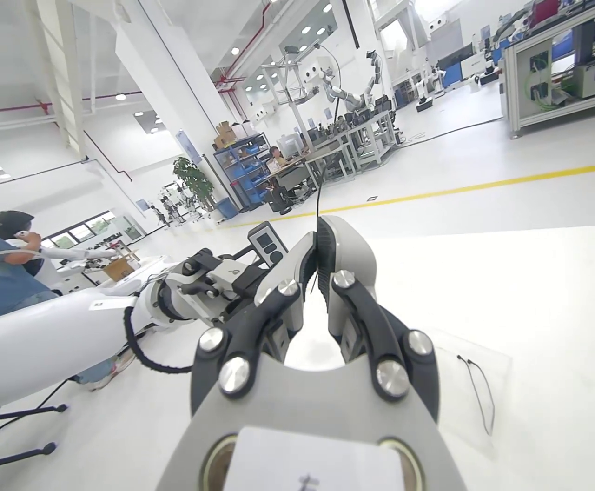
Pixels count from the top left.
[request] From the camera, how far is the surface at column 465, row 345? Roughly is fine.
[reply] 31 centimeters
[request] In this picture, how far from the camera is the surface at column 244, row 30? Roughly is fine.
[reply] 540 centimeters
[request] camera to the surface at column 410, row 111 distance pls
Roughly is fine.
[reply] 570 centimeters
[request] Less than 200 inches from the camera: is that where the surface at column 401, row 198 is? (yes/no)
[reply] yes
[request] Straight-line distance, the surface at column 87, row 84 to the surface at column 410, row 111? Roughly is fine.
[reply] 794 centimeters
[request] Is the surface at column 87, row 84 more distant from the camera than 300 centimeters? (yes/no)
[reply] yes
